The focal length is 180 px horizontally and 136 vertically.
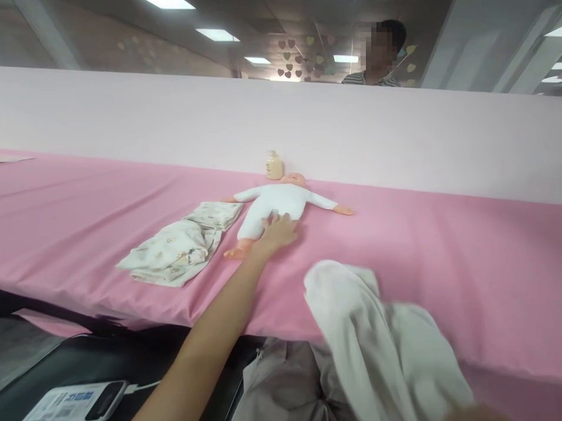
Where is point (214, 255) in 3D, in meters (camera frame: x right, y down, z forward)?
(-0.141, 0.131, 0.435)

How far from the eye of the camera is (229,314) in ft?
0.927

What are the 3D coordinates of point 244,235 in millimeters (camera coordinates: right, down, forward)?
(-85, 80, 473)

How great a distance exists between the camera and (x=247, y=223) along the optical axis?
0.507 meters

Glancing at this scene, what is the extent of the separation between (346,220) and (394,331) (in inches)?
15.24

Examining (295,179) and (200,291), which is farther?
(295,179)

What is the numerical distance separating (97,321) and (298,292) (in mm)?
698

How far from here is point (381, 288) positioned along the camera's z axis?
13.04 inches

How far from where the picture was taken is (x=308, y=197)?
2.065 ft

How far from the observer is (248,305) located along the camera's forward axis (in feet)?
1.006

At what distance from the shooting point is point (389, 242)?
0.468m

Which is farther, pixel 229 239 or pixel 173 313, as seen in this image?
pixel 229 239

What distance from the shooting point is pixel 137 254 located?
40.6cm

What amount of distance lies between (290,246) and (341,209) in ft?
0.872

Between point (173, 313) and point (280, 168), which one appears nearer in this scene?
point (173, 313)

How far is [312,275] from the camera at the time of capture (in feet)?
1.152

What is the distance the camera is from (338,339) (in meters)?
0.230

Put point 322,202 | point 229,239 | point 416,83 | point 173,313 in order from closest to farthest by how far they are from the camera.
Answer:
point 173,313 < point 229,239 < point 322,202 < point 416,83

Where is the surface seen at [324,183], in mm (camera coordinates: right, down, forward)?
(221, -175, 887)

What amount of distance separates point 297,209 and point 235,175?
56.7 cm

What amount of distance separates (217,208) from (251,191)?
14.5 cm

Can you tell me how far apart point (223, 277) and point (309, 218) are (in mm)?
321

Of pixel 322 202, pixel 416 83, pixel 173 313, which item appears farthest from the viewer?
pixel 416 83
